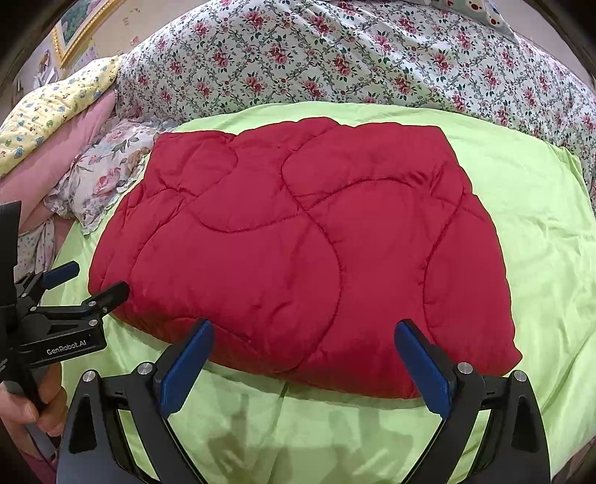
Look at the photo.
Camera distance of the surface at 393,218? Answer in centimetres. Round it.
17 cm
What's the depth to the surface at 468,295? Answer in centimetres. Round it.
13 cm
Could you estimate how far the surface at 408,255 is from the camera? Answer in centimetres. Round it.
15 cm
Any idea how far the surface at 435,215 is from the surface at 237,83? Answer in centimetres. Round it.
55 cm
